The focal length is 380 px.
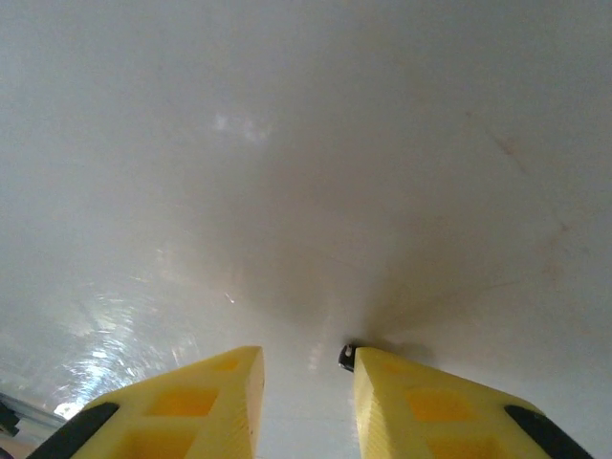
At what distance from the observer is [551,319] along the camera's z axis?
0.073m

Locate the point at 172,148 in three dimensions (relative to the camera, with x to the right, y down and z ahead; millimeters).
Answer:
(-25, -15, 72)

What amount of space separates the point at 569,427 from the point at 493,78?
0.308 ft

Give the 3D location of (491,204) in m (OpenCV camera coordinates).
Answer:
(0.030, -0.004, 0.060)

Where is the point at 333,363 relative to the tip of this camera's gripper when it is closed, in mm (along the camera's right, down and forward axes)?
(7, 4, 12)

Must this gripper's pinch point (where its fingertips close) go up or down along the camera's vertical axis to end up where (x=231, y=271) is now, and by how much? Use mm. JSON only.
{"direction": "up", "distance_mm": 24}

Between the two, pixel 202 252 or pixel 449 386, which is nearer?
pixel 449 386

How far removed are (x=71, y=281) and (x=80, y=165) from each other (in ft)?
0.177

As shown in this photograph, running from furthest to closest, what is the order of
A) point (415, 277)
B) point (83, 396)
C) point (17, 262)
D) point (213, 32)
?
point (83, 396), point (17, 262), point (415, 277), point (213, 32)

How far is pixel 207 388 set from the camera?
0.070 m

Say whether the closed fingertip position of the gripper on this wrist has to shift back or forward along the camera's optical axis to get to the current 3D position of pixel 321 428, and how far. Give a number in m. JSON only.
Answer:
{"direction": "forward", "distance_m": 0.045}

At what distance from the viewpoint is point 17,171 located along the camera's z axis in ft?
0.295

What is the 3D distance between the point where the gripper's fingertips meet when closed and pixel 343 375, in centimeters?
2.0

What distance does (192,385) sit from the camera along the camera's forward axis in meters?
0.070

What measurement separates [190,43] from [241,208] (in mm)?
32

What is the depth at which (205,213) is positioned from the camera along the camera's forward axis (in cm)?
8.1

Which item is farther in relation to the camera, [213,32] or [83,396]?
[83,396]

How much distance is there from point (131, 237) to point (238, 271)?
2.9 centimetres

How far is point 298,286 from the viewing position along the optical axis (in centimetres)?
8.8

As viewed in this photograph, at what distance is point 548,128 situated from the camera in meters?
0.051

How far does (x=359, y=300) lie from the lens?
0.279ft

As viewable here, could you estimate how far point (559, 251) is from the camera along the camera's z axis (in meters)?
0.062

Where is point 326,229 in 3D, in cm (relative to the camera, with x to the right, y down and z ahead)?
(0.5, 0.0, 7.4)

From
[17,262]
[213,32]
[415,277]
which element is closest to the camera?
[213,32]

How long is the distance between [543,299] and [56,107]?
101mm

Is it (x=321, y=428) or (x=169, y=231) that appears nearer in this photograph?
(x=169, y=231)

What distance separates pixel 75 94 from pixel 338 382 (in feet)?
0.323
